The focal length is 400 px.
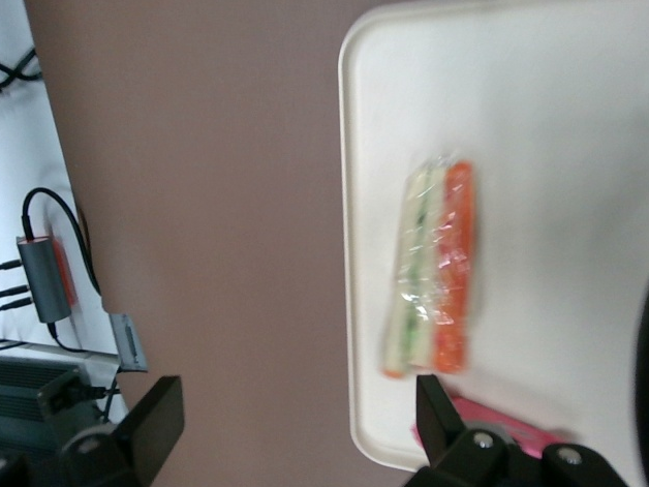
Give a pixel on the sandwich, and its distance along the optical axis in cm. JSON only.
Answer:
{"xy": [437, 268], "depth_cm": 30.1}

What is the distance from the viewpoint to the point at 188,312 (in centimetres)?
41.0

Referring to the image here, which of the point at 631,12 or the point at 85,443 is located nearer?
the point at 85,443

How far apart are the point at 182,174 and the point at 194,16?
0.429 feet

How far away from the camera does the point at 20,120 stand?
1.360ft

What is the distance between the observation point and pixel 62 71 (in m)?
0.375

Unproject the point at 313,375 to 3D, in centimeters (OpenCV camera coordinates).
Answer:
(-1.0, 12.7, 38.2)

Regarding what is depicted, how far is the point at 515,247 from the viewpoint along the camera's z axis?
0.289 meters

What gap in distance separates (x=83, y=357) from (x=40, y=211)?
183 millimetres

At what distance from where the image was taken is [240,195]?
0.351 metres

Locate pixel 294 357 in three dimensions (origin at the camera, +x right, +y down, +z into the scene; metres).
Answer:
(-0.029, 0.109, 0.383)

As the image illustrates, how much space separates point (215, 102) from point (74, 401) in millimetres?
404

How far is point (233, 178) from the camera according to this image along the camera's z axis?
34.8 centimetres

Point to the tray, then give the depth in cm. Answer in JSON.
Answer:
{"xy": [510, 118], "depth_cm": 26.5}

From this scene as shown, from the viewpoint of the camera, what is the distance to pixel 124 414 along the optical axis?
0.492 meters

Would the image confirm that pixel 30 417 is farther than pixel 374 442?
Yes

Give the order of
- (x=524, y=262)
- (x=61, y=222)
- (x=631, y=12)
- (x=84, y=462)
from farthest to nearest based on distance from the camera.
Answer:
(x=61, y=222) > (x=524, y=262) > (x=631, y=12) > (x=84, y=462)

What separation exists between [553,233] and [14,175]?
0.535m

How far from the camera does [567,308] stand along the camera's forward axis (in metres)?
0.289
